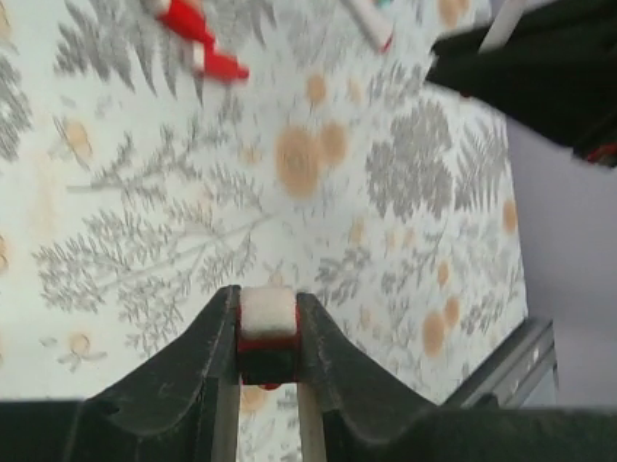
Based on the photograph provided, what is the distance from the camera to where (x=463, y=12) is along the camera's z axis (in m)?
0.57

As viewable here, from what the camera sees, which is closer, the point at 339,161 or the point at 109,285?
the point at 109,285

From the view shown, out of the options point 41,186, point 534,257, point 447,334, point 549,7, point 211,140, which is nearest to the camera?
point 41,186

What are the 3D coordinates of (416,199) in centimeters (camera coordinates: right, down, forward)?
(9.0, -2.6, 48.5)

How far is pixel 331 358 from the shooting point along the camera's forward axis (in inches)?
3.79

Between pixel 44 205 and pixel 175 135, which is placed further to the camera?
pixel 175 135

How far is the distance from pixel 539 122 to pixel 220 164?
0.540 feet

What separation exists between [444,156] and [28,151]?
1.266 ft

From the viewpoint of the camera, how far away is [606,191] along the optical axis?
2.144 ft

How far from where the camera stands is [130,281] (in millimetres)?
266

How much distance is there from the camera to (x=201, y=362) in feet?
0.30

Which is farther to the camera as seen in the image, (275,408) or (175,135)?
(275,408)

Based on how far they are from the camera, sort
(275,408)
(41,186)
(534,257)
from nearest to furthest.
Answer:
(41,186), (275,408), (534,257)

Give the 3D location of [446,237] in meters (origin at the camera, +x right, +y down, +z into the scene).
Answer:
(0.124, 0.006, 0.525)

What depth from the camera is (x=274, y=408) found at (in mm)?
341

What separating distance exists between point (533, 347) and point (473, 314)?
0.17 metres

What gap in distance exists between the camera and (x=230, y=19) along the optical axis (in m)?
0.32

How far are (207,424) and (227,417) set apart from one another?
0.02 m

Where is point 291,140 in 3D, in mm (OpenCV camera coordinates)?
(-11, -58, 363)

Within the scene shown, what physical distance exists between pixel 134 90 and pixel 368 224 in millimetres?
211

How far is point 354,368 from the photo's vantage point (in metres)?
0.09

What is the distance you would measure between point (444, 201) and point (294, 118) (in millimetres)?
213

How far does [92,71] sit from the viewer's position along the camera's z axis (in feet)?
0.84
